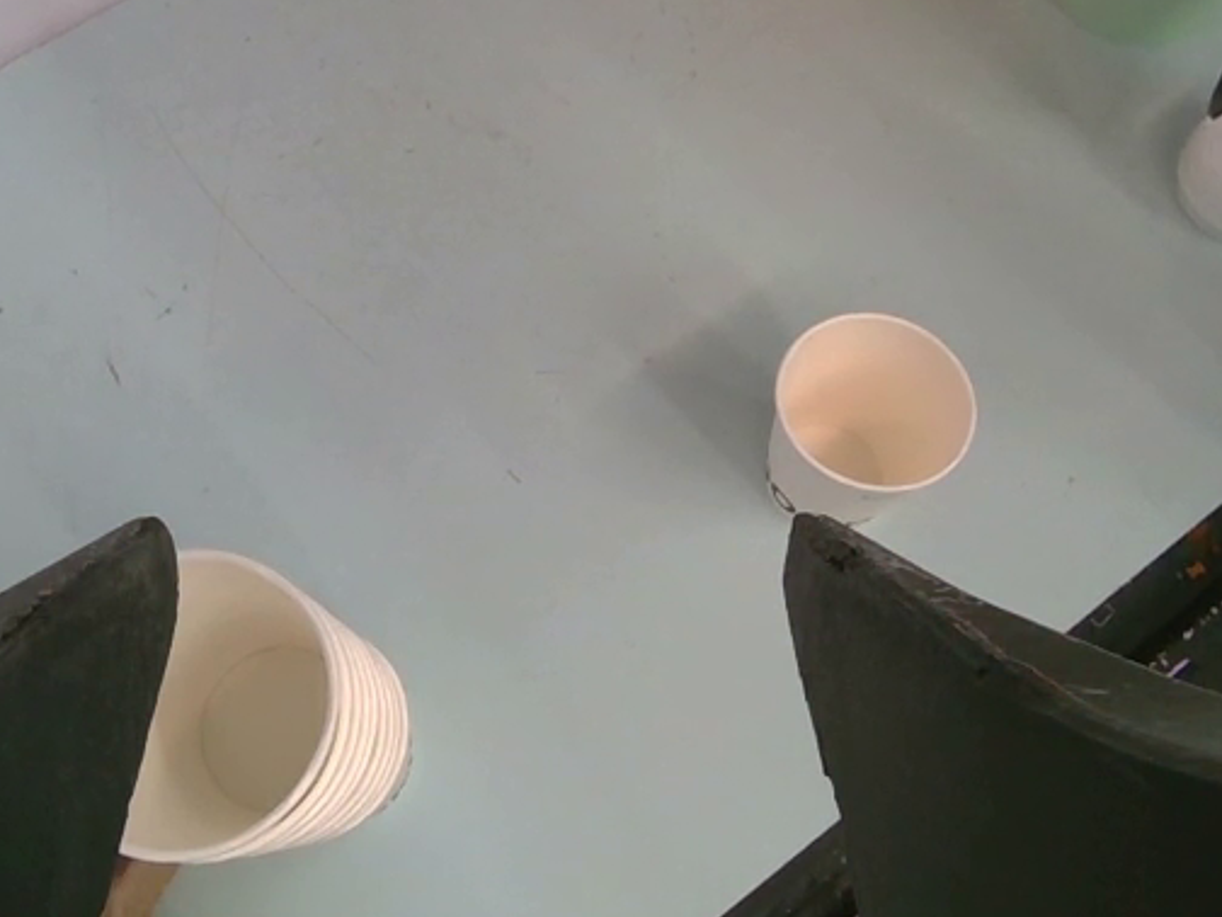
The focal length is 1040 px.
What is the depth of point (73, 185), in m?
0.684
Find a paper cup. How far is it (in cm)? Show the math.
Location: (874, 430)
Endpoints: (776, 409), (974, 430)
Apparent span = sqrt((974 - 776)**2 + (430 - 409)**2) = 199 px
Physical span ~ 10.0 cm
Depth = focal length * physical span / apparent span = 1040 * 10.0 / 199 = 52.3 cm
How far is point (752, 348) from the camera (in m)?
0.603
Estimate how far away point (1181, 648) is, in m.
0.517
